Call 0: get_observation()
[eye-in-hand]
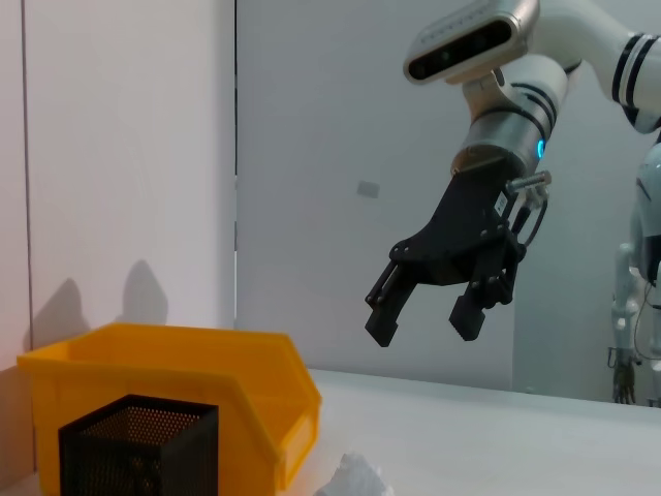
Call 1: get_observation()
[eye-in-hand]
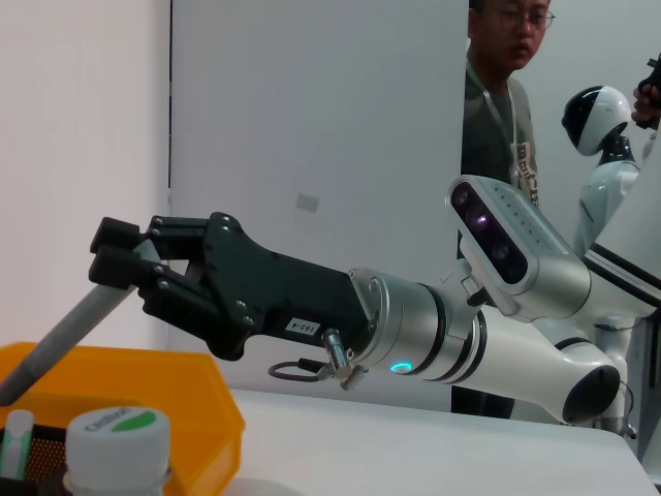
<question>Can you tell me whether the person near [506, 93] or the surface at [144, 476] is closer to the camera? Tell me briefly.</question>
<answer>The surface at [144, 476].</answer>
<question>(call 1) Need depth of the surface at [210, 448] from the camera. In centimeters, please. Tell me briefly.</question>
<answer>The camera is 52.9 cm from the surface at [210, 448].</answer>
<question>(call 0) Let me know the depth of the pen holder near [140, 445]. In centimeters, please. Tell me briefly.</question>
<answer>36.4 cm from the camera.</answer>
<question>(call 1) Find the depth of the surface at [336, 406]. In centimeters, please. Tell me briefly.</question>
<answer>81.4 cm from the camera.</answer>
